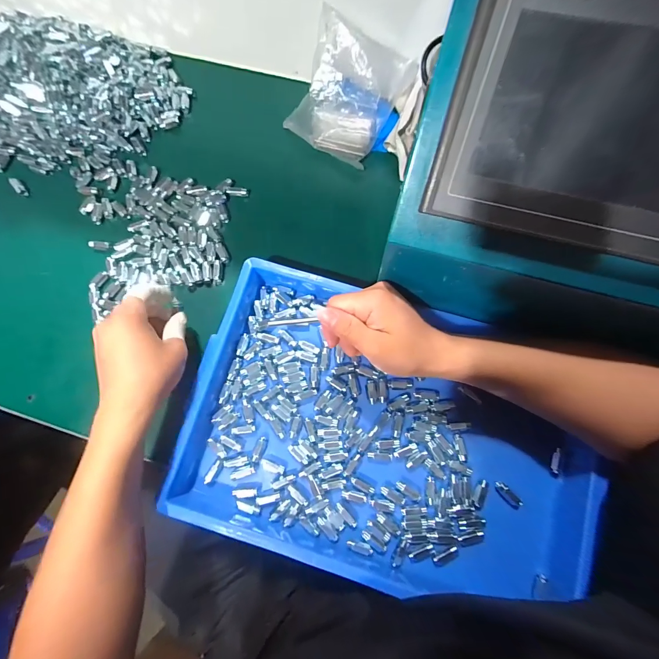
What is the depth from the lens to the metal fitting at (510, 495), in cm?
35.3
